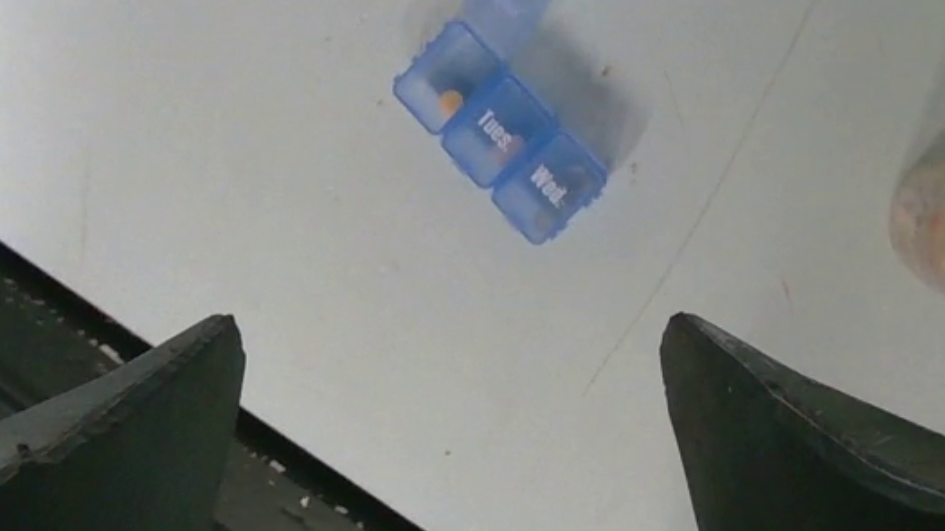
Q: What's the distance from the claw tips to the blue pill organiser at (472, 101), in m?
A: 0.157 m in a straight line.
